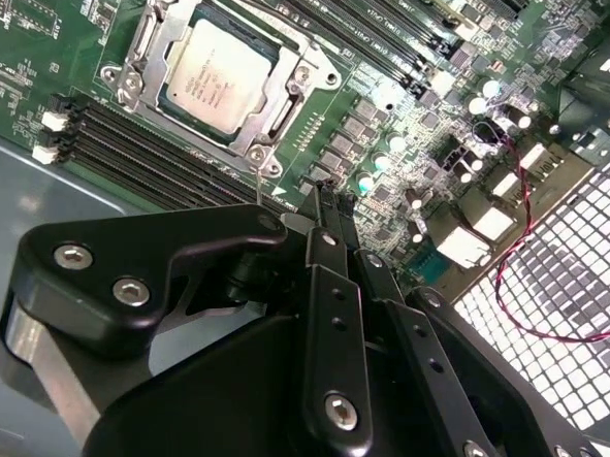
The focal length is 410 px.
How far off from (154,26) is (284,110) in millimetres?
70

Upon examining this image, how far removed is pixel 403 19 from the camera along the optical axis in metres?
0.183

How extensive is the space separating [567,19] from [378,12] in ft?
0.279

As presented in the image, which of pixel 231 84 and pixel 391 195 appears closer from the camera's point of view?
pixel 231 84

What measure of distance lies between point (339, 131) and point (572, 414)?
0.504ft

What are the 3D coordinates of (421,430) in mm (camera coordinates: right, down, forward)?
(21, 36, 73)

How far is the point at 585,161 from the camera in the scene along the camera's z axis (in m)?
0.189

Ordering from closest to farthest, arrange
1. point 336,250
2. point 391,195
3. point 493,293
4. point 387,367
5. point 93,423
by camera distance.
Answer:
point 93,423 → point 387,367 → point 336,250 → point 493,293 → point 391,195

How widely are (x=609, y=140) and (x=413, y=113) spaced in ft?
0.284

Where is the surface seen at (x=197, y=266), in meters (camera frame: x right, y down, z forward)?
(-0.025, 0.009, 0.094)

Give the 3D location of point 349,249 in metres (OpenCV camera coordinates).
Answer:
(0.014, 0.007, 0.131)

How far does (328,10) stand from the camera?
0.183 metres

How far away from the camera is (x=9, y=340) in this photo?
0.074 metres

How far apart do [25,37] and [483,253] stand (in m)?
0.251

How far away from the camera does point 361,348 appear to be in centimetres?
8.1

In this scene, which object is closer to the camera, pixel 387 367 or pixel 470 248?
pixel 387 367

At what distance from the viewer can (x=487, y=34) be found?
0.188 m

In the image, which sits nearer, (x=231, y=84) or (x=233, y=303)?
(x=233, y=303)

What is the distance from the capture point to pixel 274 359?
79 mm

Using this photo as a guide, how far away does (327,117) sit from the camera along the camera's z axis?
20.9 centimetres

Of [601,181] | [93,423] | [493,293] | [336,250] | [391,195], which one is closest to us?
[93,423]

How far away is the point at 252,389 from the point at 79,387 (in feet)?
0.090

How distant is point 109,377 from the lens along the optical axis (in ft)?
0.218
